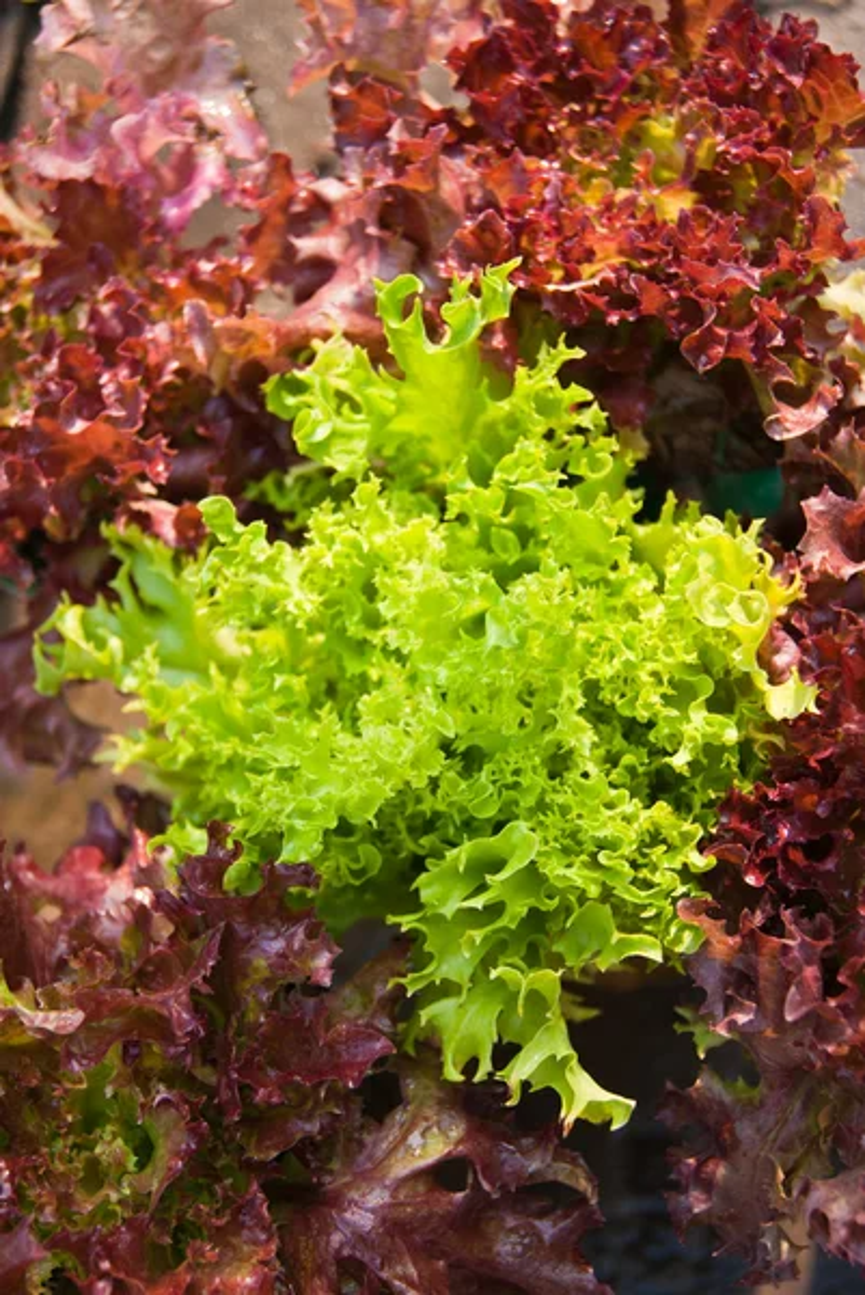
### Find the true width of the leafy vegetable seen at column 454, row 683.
240 millimeters

